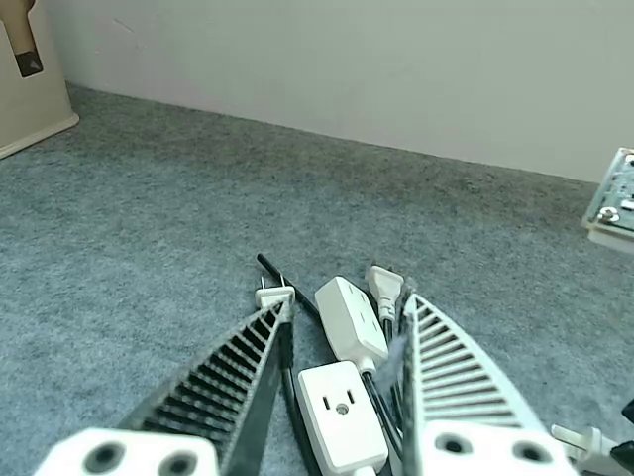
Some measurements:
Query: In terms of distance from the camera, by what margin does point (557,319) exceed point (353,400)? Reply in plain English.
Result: 8.0 cm behind.
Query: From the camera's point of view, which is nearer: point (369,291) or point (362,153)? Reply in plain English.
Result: It's point (369,291).
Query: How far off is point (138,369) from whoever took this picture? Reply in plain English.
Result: Around 22.1 cm.
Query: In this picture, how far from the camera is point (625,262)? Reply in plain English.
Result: I'd say 32.6 cm.
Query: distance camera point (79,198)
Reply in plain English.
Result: About 32.2 cm.
